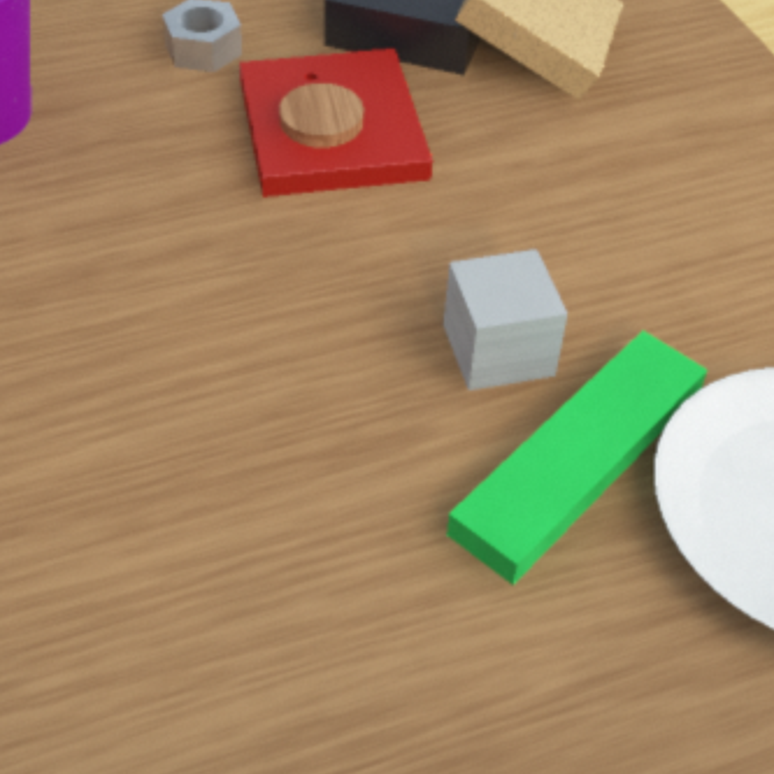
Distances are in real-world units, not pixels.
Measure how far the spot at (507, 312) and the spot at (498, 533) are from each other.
0.10m
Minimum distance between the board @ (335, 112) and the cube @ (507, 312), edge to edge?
0.10m
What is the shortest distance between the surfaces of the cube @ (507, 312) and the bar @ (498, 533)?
0.02m
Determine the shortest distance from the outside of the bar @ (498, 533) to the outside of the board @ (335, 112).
0.14m
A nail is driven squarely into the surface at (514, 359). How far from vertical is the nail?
90°
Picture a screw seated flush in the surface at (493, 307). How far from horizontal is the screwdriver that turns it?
90°
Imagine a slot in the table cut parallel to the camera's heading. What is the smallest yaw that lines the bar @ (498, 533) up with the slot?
39°
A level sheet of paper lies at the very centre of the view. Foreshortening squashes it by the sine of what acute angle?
50°
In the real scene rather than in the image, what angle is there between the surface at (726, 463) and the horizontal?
0°
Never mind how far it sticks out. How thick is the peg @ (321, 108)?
0.04m
